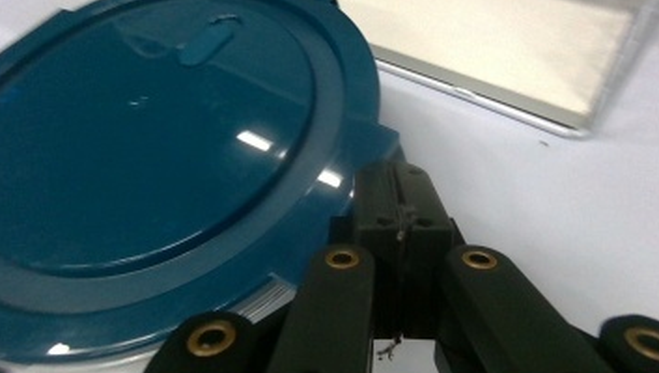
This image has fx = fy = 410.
<question>Which is closer: the spot at pixel column 624, row 6, the spot at pixel column 346, row 86?</question>
<answer>the spot at pixel column 346, row 86</answer>
<question>Which is closer: the spot at pixel column 131, row 178, the spot at pixel column 588, row 41?</question>
<answer>the spot at pixel column 131, row 178</answer>
<question>Which is closer: the spot at pixel column 415, row 168, the spot at pixel column 463, row 345?</question>
<answer>the spot at pixel column 463, row 345</answer>
<question>In this picture, how far from the camera is the spot at pixel column 406, row 232? Roughly is fine. Don't use digits.</question>
<answer>seven centimetres</answer>
<question>how far is the spot at pixel column 588, row 41 from the spot at pixel column 406, row 232 in real life
Roughly is fine. Don't use digits.</question>
<answer>eighteen centimetres</answer>
<question>I need the actual distance from the spot at pixel column 463, row 345 to the spot at pixel column 131, row 178, not the on-screen one. Roughly is fine. Don't use digits.</question>
<answer>nine centimetres</answer>
<question>Straight-line distance, the spot at pixel column 415, row 168 to the spot at pixel column 624, row 6? Roughly is fine. Don't use digits.</question>
<answer>nineteen centimetres</answer>
